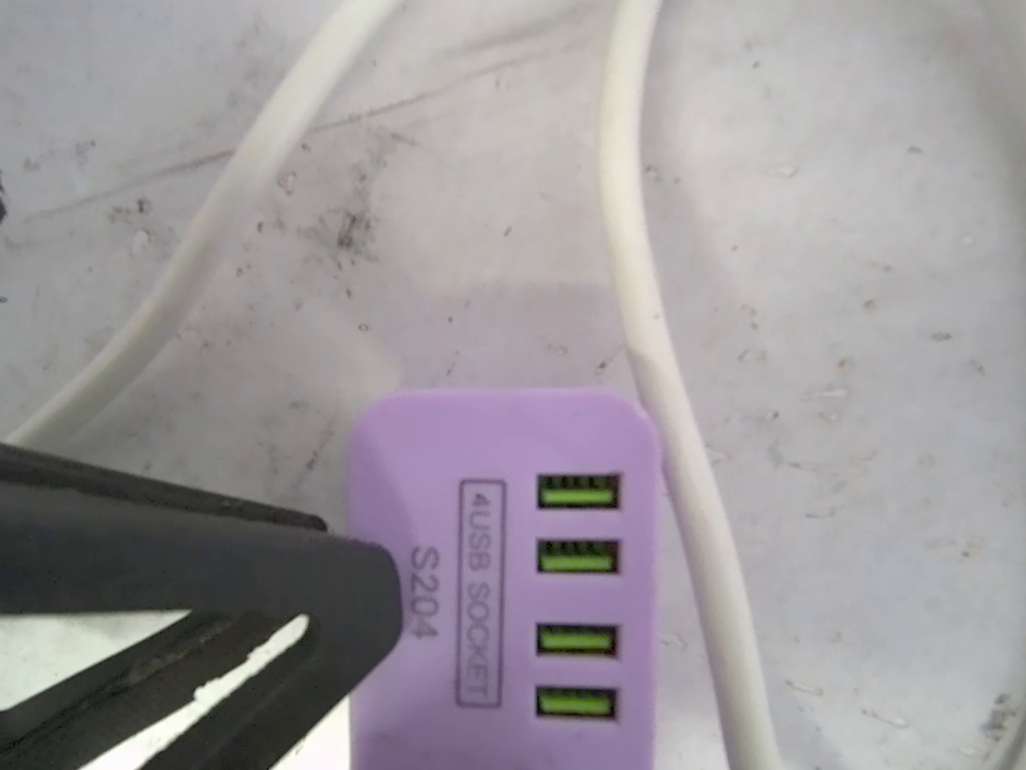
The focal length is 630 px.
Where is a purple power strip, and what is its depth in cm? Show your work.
Position in the image: (455, 454)
Edges: (386, 657), (653, 664)
Size in the image = √((653 - 386)² + (664 - 657)²) = 267 px
Real size ≈ 4.1 cm
Distance from the camera = focal length · real size / size in the image = 630 · 4.1 / 267 = 9.7 cm
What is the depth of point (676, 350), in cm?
12.2
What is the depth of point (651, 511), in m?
0.09
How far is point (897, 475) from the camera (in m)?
0.12
